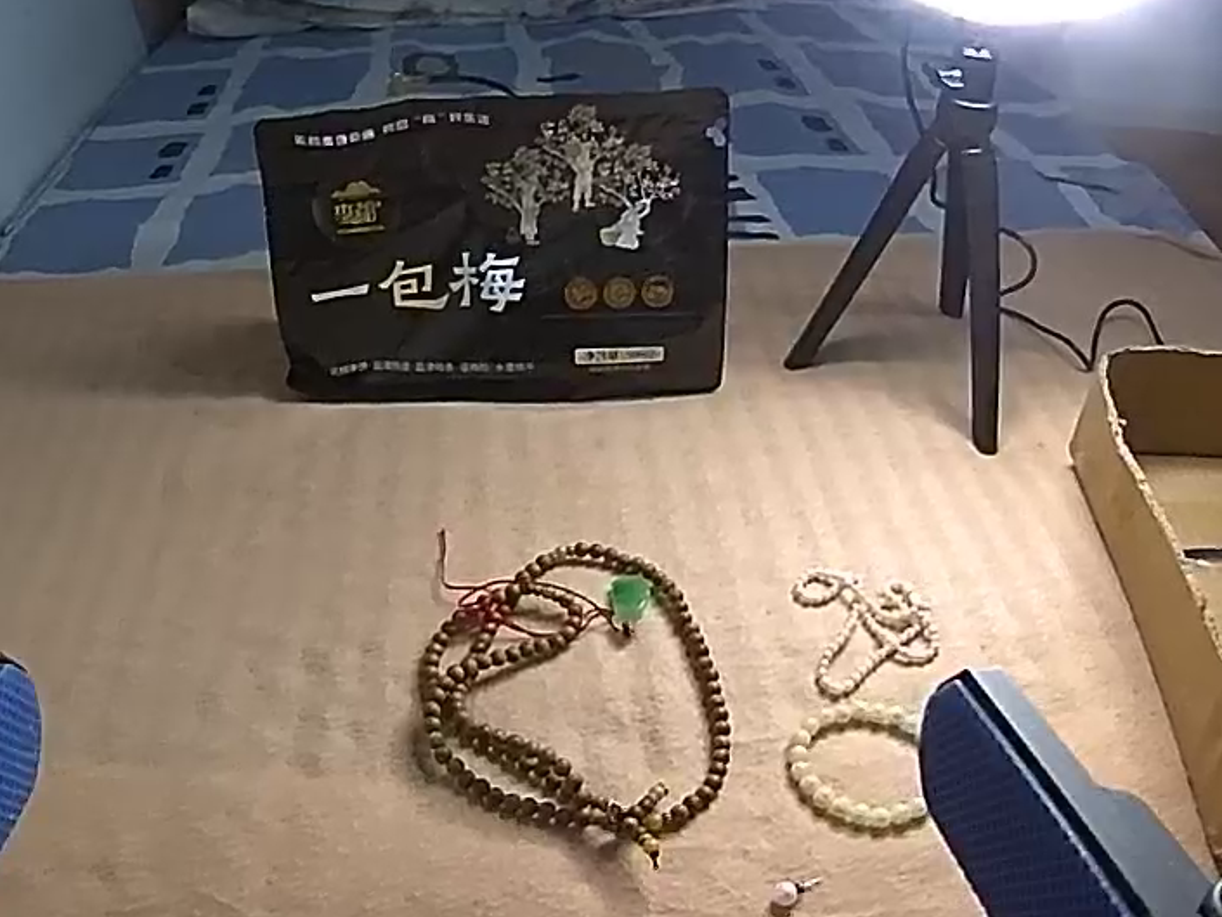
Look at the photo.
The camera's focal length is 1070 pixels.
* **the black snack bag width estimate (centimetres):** 15.8
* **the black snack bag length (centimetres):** 23.4
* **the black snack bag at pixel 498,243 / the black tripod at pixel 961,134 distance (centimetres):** 24.5
